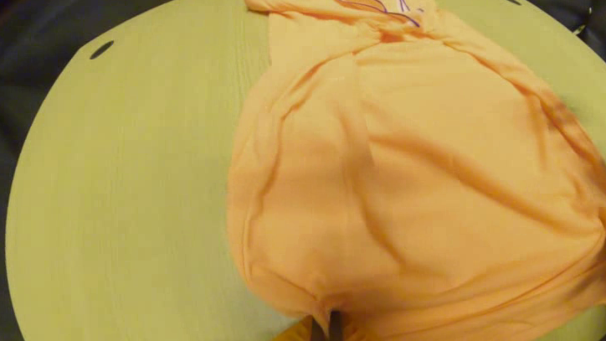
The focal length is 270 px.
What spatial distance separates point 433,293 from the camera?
127 mm

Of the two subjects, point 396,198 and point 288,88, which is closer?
point 396,198

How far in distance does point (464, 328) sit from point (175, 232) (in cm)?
20.8

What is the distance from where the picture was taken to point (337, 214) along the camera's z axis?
157mm

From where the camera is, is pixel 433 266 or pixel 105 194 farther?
pixel 105 194

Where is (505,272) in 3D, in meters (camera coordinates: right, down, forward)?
(0.132, 0.071, 0.126)

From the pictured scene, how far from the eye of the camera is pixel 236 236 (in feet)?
0.52

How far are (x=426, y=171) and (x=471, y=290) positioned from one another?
9.3cm

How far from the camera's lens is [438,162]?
16.5cm

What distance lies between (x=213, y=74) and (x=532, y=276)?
337mm

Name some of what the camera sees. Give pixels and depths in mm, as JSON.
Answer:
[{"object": "shirt", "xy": [408, 175], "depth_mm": 163}]

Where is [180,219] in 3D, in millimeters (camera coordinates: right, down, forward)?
(-88, 36, 173)

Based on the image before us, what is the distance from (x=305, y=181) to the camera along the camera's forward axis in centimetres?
16.8

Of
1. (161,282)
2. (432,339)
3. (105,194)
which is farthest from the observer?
(105,194)

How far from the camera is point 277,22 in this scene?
0.919ft

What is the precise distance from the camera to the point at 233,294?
5.68 inches

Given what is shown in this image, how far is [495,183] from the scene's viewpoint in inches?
6.01

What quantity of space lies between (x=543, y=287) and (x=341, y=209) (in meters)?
0.17
